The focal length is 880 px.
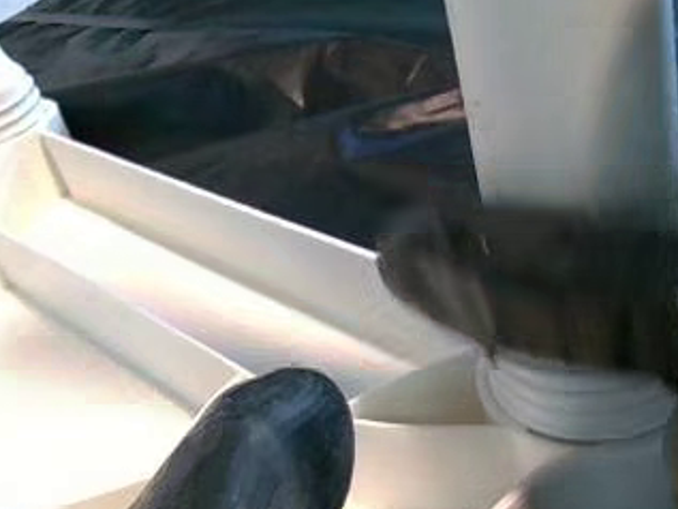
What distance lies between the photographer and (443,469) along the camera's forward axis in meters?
0.159

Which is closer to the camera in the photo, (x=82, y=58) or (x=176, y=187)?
(x=176, y=187)

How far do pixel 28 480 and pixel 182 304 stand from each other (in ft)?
0.221

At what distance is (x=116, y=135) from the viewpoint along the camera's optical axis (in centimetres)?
38.9

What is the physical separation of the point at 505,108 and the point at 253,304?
13.4 centimetres

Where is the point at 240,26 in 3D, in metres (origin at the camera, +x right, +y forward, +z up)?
(-0.047, 0.446, 0.111)

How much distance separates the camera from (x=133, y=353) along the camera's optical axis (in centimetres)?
24.1

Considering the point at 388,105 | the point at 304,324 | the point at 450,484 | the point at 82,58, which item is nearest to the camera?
the point at 450,484

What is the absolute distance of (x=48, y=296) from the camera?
27.6cm

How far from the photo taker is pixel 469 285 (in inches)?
5.22

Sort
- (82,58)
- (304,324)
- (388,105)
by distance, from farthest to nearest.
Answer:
(82,58), (388,105), (304,324)

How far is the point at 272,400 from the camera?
0.089 metres

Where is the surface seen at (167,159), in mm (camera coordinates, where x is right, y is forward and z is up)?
(-67, 364, 37)

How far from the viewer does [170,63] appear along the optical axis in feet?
1.347

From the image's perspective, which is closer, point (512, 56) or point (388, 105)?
point (512, 56)

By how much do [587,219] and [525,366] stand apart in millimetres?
29

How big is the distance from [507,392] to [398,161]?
149 millimetres

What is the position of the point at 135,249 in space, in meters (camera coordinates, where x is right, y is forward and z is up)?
(-0.066, 0.299, 0.001)

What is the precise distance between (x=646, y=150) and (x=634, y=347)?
0.029 metres

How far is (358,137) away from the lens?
30.8cm

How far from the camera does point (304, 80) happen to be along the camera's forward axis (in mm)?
365

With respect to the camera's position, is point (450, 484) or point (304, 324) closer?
point (450, 484)
